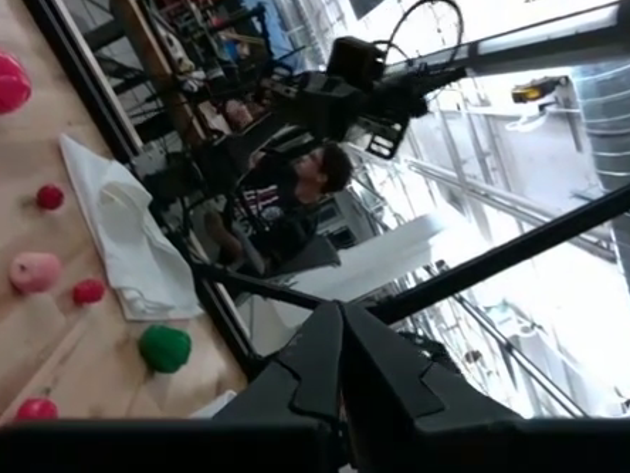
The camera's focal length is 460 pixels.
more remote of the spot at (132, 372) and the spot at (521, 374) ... spot at (521, 374)
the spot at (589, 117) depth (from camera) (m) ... 2.4
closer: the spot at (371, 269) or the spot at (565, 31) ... spot at (565, 31)
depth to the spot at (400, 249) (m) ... 3.8
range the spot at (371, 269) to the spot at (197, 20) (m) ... 2.3
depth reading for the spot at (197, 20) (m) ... 2.4
